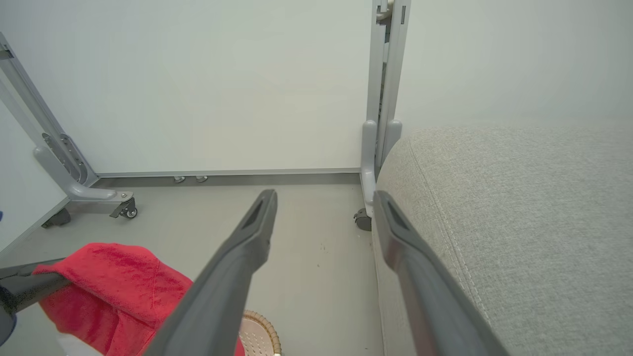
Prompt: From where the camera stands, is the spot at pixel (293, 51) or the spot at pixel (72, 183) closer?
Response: the spot at pixel (293, 51)

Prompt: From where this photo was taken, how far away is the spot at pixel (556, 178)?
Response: approx. 24.6 centimeters

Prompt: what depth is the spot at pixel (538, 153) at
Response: approx. 28.5 centimeters

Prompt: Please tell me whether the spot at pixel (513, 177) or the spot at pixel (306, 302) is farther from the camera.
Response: the spot at pixel (306, 302)

